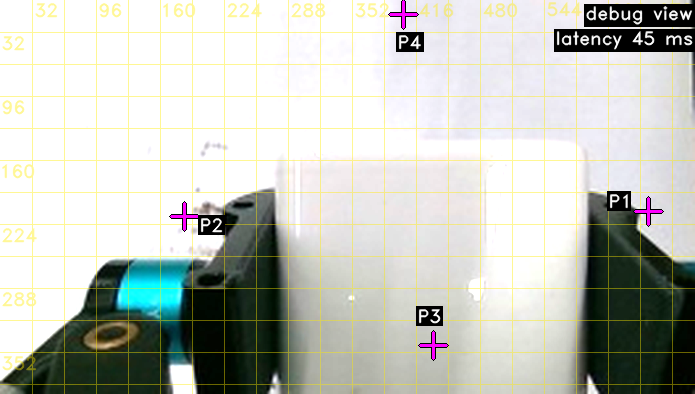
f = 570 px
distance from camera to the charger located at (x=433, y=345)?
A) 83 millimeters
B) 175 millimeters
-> A)
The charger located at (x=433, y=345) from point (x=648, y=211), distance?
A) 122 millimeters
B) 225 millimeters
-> B)
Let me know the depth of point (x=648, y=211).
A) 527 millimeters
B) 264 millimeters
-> B)
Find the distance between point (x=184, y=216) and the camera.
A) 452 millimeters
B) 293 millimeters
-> B)
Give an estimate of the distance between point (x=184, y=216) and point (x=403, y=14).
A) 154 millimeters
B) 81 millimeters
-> A)
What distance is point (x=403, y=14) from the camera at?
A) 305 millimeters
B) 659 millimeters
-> A)
